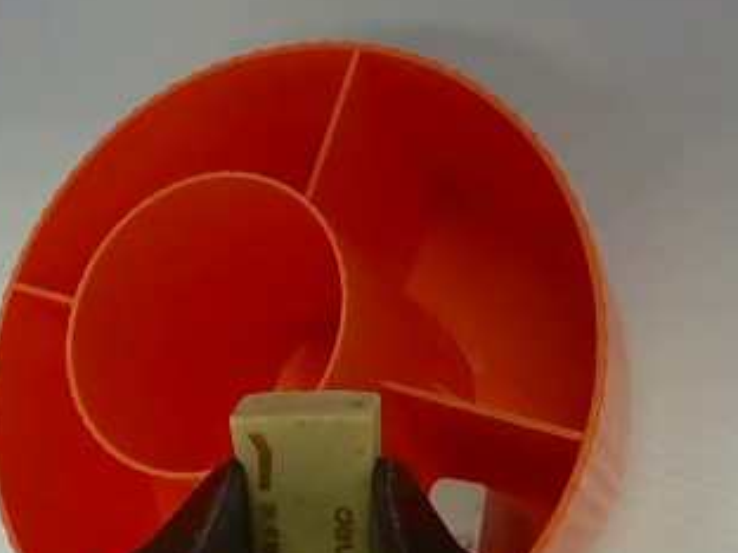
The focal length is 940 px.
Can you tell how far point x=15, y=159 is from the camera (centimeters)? About 38.3 cm.
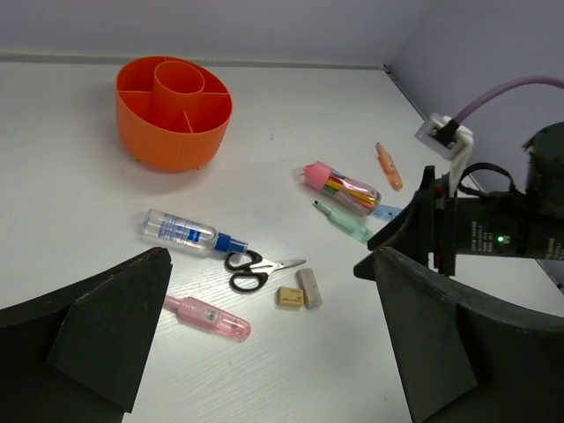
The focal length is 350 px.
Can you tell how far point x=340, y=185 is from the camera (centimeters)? About 55.3 cm.
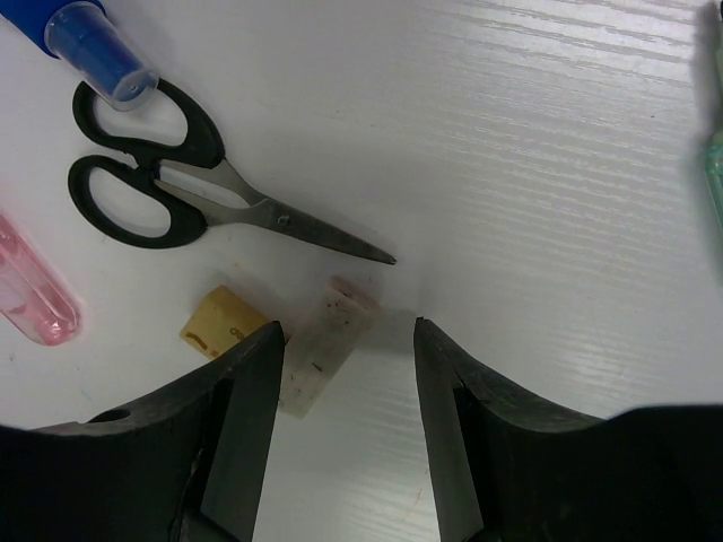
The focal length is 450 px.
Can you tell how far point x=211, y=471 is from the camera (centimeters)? About 7.9 cm.
